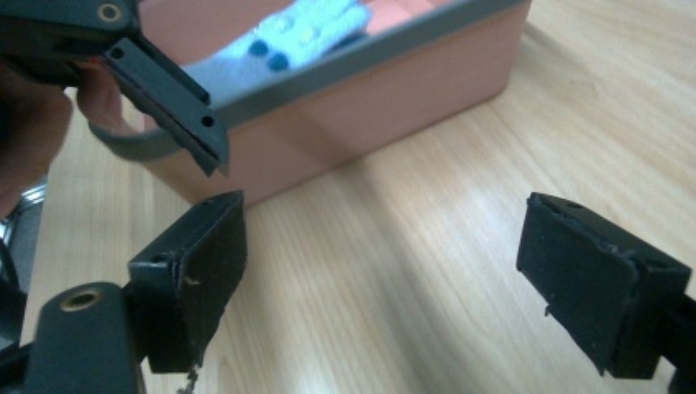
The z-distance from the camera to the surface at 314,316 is 195 millimetres.
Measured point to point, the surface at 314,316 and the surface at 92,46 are 154 millimetres apart.
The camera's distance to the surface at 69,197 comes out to 284 millimetres.
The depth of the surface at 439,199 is 218 millimetres.
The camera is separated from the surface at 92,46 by 95 millimetres.
